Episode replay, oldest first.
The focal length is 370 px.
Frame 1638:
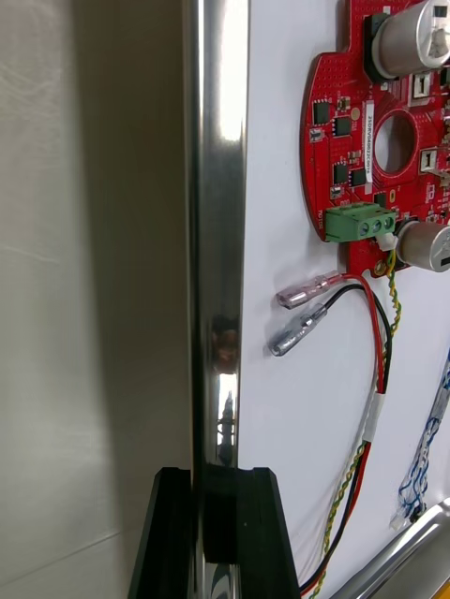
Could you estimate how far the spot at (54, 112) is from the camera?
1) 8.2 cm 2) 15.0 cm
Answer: 1
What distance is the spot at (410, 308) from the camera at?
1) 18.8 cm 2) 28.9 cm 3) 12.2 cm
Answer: 1
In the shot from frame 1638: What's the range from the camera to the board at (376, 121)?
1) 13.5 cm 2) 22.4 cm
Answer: 1
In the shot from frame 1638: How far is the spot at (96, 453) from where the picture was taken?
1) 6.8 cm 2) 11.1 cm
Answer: 2
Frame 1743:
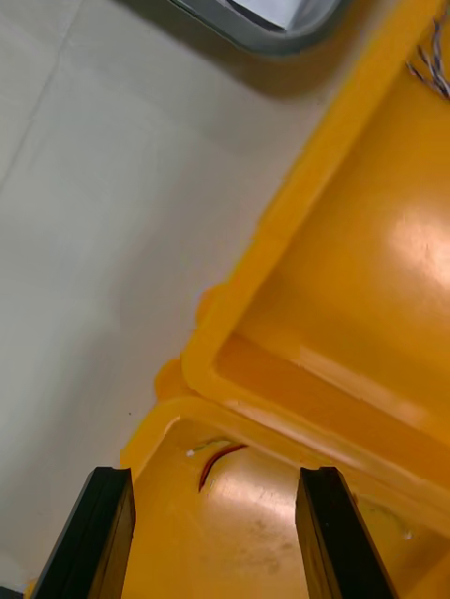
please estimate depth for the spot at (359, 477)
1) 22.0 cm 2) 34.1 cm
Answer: 1
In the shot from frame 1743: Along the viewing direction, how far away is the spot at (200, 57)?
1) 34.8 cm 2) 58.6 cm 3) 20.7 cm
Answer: 3
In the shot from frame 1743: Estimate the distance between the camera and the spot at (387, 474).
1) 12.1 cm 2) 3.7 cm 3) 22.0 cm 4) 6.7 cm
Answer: 3
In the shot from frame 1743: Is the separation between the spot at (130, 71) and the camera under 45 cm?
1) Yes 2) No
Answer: 1
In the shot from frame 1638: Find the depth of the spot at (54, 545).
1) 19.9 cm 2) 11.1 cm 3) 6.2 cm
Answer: 2
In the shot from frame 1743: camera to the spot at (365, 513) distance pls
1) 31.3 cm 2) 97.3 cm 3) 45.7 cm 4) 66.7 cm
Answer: 1
